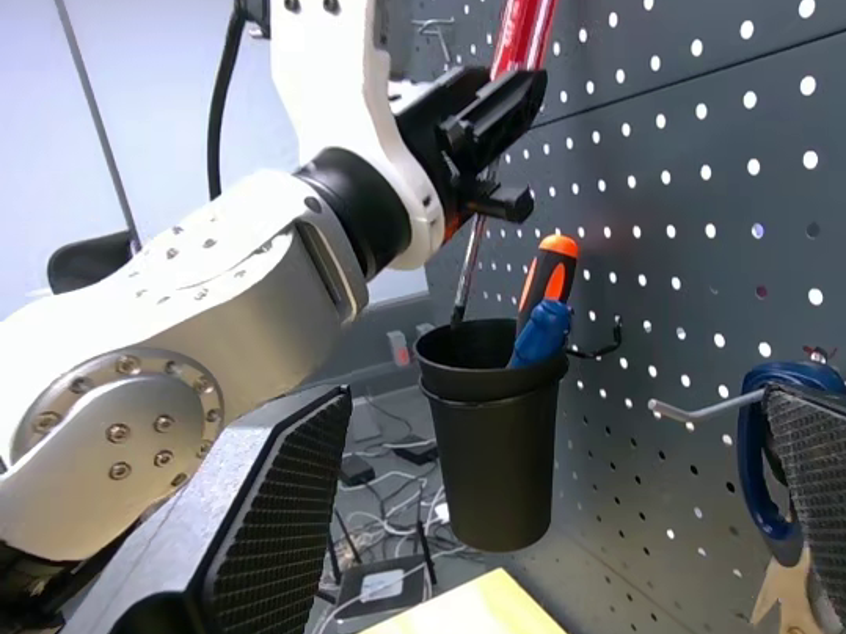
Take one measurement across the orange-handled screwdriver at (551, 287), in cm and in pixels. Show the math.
Real size ≈ 2.2 cm
Endpoints: (526, 280), (570, 293)
Size in the image = √((570 − 526)² + (293 − 280)²) = 46 px
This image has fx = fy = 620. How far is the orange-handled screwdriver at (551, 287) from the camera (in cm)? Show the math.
Distance = focal length × real size / size in the image = 620 × 2.2 / 46 = 29.7 cm
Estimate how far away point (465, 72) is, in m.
0.267
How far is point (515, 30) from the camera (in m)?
0.273
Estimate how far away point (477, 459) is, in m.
0.310
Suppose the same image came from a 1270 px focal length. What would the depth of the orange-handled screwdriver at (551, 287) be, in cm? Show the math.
Distance = focal length × real size / size in the image = 1270 × 2.2 / 46 = 60.7 cm
